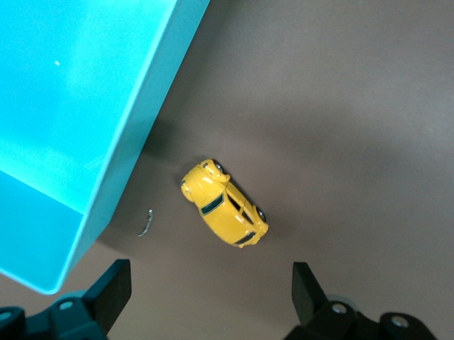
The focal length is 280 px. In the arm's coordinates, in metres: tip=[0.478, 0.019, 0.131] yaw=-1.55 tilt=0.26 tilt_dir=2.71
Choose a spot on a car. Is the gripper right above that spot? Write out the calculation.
Car: at (225, 212)
Going straight down, the gripper lands at: (232, 197)
Gap right in the image ≈ -0.006 m
Gap up in the image ≈ -0.011 m
Image right, in the arm's axes = (cos(yaw), sin(yaw)) = (cos(-1.55), sin(-1.55)) = (0.021, -1.000)
Image up, in the arm's axes = (-sin(yaw), cos(yaw)) = (1.000, 0.021)
Move = gap right × image right + gap up × image up = -0.006 × (0.021, -1.000) + (-0.011) × (1.000, 0.021) = (-0.011, 0.006) m
New position = tip + move = (0.478, 0.019) + (-0.011, 0.006) = (0.467, 0.025) m
Length of the move = √((-0.011)² + 0.006²) = 0.013 m
Lined up (within 0.02 m)? 0.013 < 0.02, so yes
